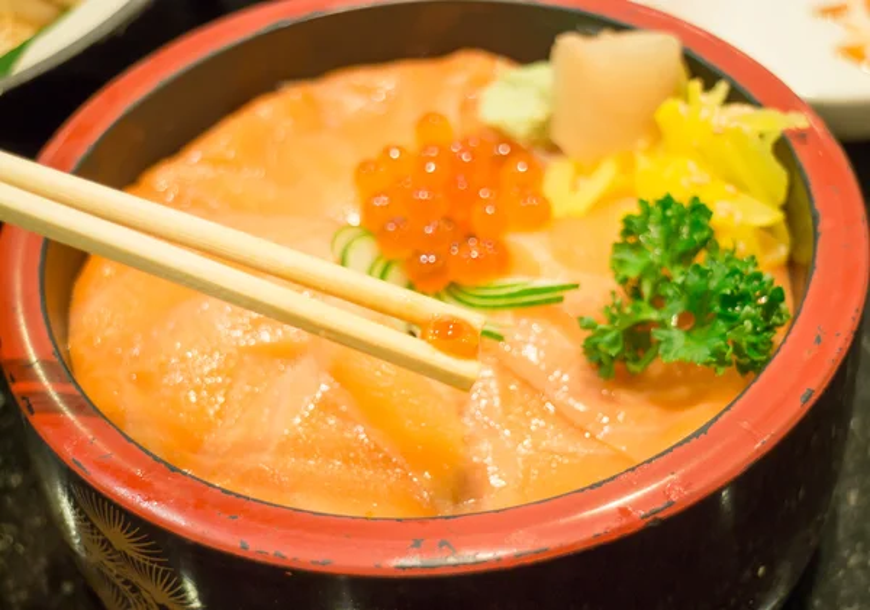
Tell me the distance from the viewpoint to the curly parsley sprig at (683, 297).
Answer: 24.0 cm
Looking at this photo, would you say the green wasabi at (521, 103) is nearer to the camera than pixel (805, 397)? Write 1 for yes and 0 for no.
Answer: 0
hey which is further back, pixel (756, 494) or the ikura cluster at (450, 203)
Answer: the ikura cluster at (450, 203)
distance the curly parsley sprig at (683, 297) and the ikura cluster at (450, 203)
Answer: 5.4 cm
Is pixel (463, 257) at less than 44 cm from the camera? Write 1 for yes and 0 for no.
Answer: 1
